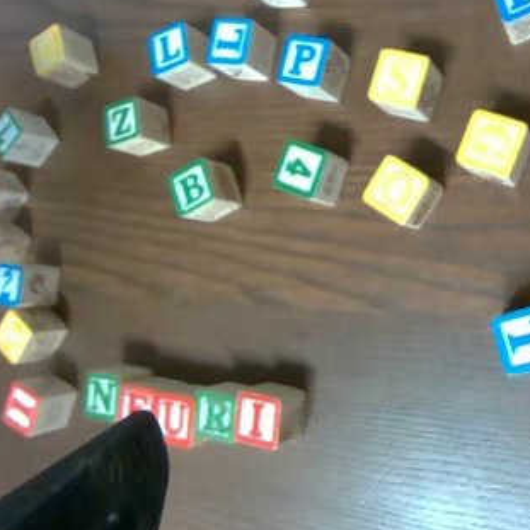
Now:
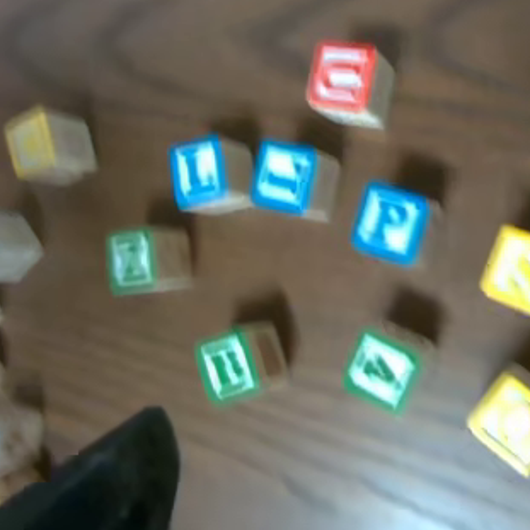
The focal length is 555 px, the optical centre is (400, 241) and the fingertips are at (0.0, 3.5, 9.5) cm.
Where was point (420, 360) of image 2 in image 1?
[330, 159]
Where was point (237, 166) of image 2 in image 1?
[198, 44]
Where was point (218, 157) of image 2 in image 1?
[184, 36]
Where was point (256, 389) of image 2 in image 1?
[214, 204]
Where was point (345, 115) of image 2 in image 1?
out of view
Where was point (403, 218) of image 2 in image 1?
[312, 54]
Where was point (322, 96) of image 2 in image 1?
out of view
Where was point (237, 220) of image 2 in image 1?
[202, 94]
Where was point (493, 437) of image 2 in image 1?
[380, 202]
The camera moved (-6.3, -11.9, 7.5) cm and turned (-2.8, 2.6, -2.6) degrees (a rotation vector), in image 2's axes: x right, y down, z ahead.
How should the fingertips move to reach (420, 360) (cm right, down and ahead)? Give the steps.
Match in image 1: (330, 159)
Lens distortion: small
Corrected for the turn = (330, 159) rotated by (2.8, -2.6, 2.6) degrees = (308, 127)
Disparity in y = 127 - 360 = -233 px
Pixels from centre = 127 - 241 = -114 px
Depth = (focal length * move down - pixels from centre * move ahead) / disparity = (555 * (-11.9) - (-114) * 7.5) / (-233) = (-6604.5 - (-855)) / (-233) = -5749.5 / (-233) = 24.7 cm
Right of the camera = (x - centre x) * depth / focal length = (420 - 400) * 24.7 / 555 = 0.9 cm
Down from the camera = (y - centre y) * depth / focal length = (360 - 241) * 24.7 / 555 = 5.3 cm
From the fingertips = (right, down, depth) - fingertips = (0.9, 5.3, 24.7) - (0.0, 3.5, 9.5) = (0.9, 1.8, 15.2) cm
Between the fingers? no
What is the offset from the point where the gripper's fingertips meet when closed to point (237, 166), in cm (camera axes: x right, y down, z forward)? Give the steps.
Match in image 1: (198, 44)
Lens distortion: small
Corrected for the turn = (198, 44) rotated by (2.8, -2.6, 2.6) degrees = (175, -1)
Disparity in y = -1 - 166 = -167 px
Pixels from centre = -1 - 241 = -242 px
Depth = (focal length * move down - pixels from centre * move ahead) / disparity = (555 * (-11.9) - (-242) * 7.5) / (-167) = (-6604.5 - (-1815)) / (-167) = -4789.5 / (-167) = 28.7 cm
Right of the camera = (x - centre x) * depth / focal length = (237 - 400) * 28.7 / 555 = -8.4 cm
Down from the camera = (y - centre y) * depth / focal length = (166 - 241) * 28.7 / 555 = -3.9 cm
From the fingertips = (right, down, depth) - fingertips = (-8.4, -3.9, 28.7) - (0.0, 3.5, 9.5) = (-8.4, -7.4, 19.2) cm
Between the fingers? no
